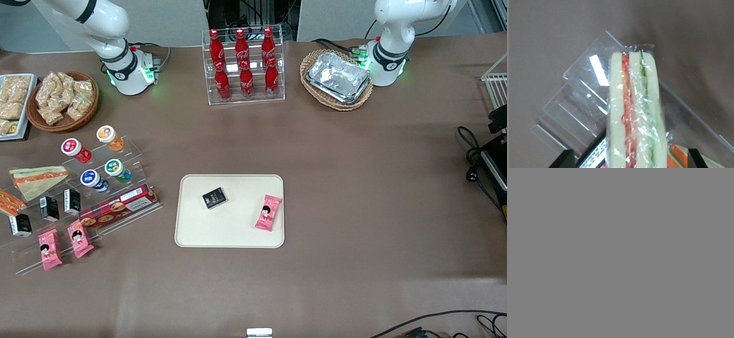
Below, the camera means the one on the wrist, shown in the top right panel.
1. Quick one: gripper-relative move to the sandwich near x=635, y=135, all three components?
Right 0.1 centimetres, up 0.8 centimetres, forward 1.3 centimetres
